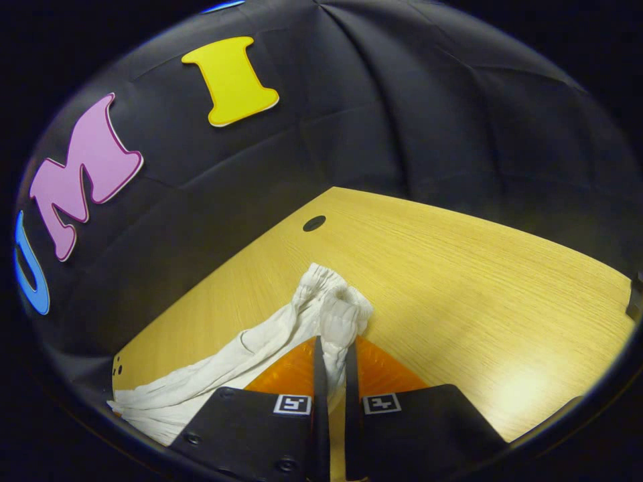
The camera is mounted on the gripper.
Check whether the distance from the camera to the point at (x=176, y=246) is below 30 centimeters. no
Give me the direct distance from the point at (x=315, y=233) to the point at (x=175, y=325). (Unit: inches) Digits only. 16.1
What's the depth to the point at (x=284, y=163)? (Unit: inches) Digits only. 19.8
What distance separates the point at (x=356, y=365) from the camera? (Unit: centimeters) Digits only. 9.5
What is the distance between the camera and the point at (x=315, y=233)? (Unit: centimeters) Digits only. 42.8
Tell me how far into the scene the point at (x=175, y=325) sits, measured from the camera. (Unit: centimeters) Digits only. 37.9
